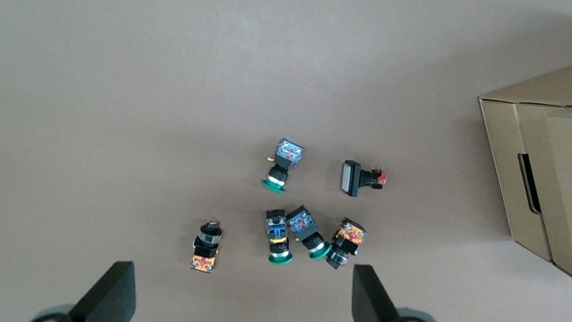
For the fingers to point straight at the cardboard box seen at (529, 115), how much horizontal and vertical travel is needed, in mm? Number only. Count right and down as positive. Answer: [330, -52]
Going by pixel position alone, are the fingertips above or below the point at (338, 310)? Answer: above
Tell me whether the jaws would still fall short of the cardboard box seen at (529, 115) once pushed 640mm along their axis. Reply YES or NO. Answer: NO
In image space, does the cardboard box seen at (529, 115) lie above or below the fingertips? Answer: above
